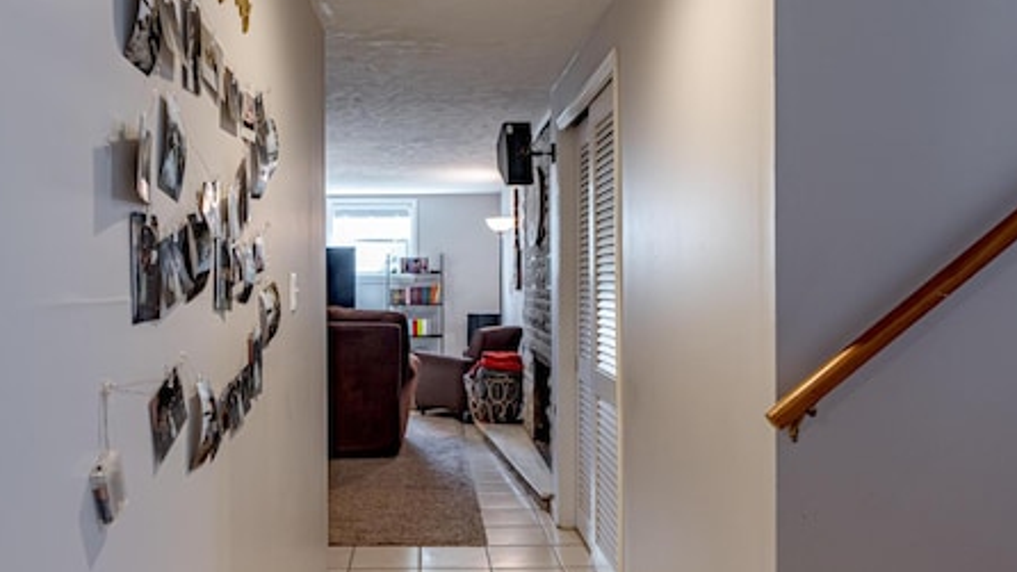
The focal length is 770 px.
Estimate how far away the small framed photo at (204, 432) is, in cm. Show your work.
Edge pixels: (202, 380), (197, 469)
Physical size ≈ 14.8 cm
Size in the image = √((202 − 197)² + (469 − 380)²) = 89 px
Distance from the camera = focal length × physical size ÷ size in the image = 770 × 14.8 ÷ 89 = 128.0 cm
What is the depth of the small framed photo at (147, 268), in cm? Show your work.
Edge pixels: (143, 212), (147, 322)
Physical size ≈ 14.5 cm
Size in the image = √((147 − 143)² + (322 − 212)²) = 110 px
Distance from the camera = focal length × physical size ÷ size in the image = 770 × 14.5 ÷ 110 = 101.5 cm
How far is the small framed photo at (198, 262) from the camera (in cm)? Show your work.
Edge pixels: (191, 213), (197, 296)
Physical size ≈ 13.3 cm
Size in the image = √((197 − 191)² + (296 − 213)²) = 83 px
Distance from the camera = focal length × physical size ÷ size in the image = 770 × 13.3 ÷ 83 = 123.4 cm
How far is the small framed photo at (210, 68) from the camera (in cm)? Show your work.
Edge pixels: (210, 31), (210, 98)
Physical size ≈ 11.7 cm
Size in the image = 98 − 31 = 67 px
Distance from the camera = focal length × physical size ÷ size in the image = 770 × 11.7 ÷ 67 = 134.5 cm
